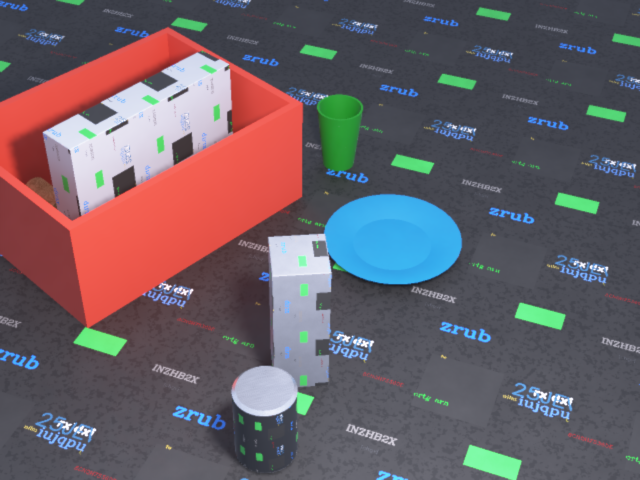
Q: is the can at column 265, row 418 over 0.2 ft wide
Return a boolean.
A: true
Q: How long is the can at column 265, row 418? Answer in a sentence.
A: Measured along its longest side, the can at column 265, row 418 is about 0.4 ft.
Q: need distance the can at column 265, row 418 to the cup at column 339, row 130
Answer in a sentence.
A: The real-world distance between the can at column 265, row 418 and the cup at column 339, row 130 is approximately 1.9 ft.
Q: Please work out how wide the box at column 300, row 307 is. Answer in a sentence.
A: A gripper closing on the box at column 300, row 307 needs an opening of about 0.2 ft.
